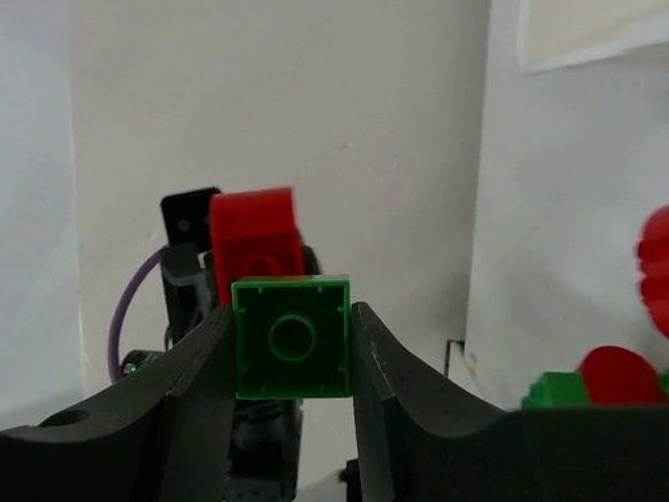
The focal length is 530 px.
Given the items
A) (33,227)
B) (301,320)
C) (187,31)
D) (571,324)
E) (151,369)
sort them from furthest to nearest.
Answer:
(33,227), (187,31), (571,324), (301,320), (151,369)

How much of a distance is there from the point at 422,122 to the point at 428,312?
27.1cm

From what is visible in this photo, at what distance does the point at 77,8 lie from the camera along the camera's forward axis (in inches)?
26.93

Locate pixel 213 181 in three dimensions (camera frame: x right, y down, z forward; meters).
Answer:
(-0.172, -0.098, 0.733)

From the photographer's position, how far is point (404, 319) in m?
0.78

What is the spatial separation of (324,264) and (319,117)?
0.680ft

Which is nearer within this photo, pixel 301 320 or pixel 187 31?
pixel 301 320

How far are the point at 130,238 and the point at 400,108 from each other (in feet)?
1.39

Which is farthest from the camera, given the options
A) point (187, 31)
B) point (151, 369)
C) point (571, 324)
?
point (187, 31)

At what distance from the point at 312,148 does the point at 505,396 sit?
400mm

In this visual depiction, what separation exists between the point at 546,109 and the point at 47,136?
2.194 feet

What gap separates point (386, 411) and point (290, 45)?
2.259 feet

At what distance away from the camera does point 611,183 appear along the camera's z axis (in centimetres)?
33.2

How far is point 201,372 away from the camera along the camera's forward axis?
3.75 inches

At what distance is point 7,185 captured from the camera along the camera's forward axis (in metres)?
0.76

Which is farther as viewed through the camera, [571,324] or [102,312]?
[102,312]

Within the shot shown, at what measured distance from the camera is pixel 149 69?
0.70 m

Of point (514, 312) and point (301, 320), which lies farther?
point (514, 312)

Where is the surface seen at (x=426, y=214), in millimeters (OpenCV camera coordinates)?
(129, -51, 742)

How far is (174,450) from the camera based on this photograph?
77mm

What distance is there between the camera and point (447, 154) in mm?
724

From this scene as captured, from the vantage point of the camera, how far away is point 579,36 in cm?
22.7

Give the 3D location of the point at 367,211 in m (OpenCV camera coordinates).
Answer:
(0.045, -0.055, 0.743)
